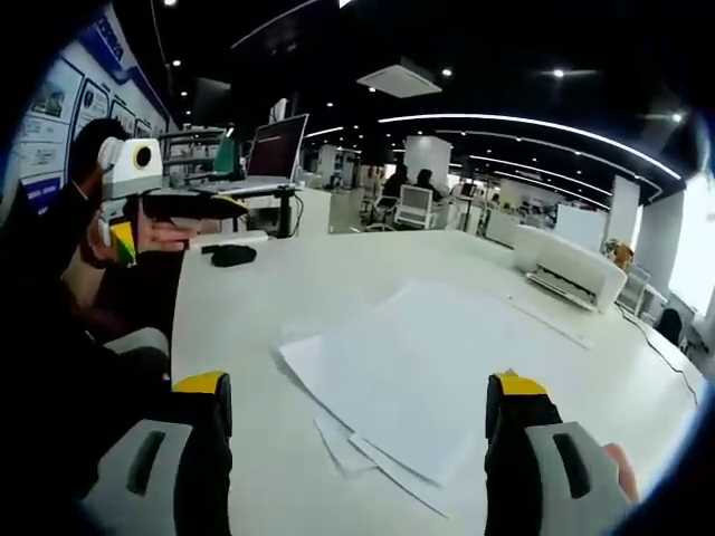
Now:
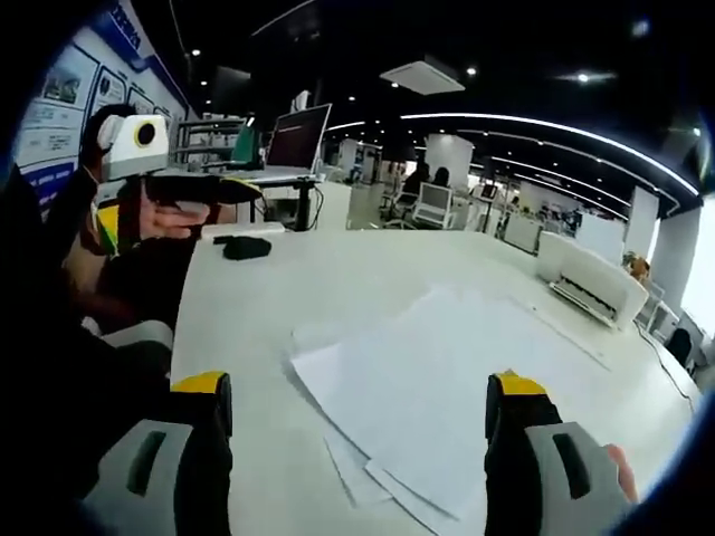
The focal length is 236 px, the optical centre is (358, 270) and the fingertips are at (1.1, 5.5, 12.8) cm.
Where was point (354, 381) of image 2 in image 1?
[337, 366]
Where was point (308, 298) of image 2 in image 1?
[293, 298]
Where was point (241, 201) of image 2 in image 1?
[229, 216]
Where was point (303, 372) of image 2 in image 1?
[291, 360]
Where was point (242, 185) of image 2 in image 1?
[230, 202]
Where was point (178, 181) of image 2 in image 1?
[173, 199]
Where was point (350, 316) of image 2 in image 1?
[332, 311]
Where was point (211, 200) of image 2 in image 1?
[203, 216]
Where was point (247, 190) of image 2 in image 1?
[235, 207]
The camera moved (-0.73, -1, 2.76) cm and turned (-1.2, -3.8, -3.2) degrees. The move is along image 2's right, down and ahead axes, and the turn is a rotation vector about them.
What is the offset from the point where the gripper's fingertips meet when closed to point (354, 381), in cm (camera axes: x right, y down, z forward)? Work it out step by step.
Match in image 1: (337, 366)
Lens distortion: too large to triangulate
Estimated depth ~ 20.6 cm
Right of the camera ~ -0.4 cm
Down from the camera ~ 10.5 cm
Offset = (right, down, depth) - fingertips = (-0.4, 10.5, 20.6) - (1.1, 5.5, 12.8) = (-1.5, 5.0, 7.8) cm
Would the fingertips close on that exact spot? no
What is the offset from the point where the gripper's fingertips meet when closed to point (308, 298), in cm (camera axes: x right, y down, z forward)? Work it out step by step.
Match in image 1: (293, 298)
Lens distortion: small
Corrected for the turn = (293, 298) rotated by (1.2, 3.8, 3.2) degrees = (308, 289)
Parallax in y = 289 - 298 = -9 px, too small to triangulate
Estimated depth ~ 32.7 cm
Right of the camera = (x - centre x) * depth / focal length = (308 - 358) * 32.7 / 236 = -6.9 cm
Down from the camera = (y - centre y) * depth / focal length = (298 - 270) * 32.7 / 236 = 3.9 cm
Offset = (right, down, depth) - fingertips = (-6.9, 3.9, 32.7) - (1.1, 5.5, 12.8) = (-8.0, -1.6, 19.9) cm
Would the fingertips close on that exact spot? no
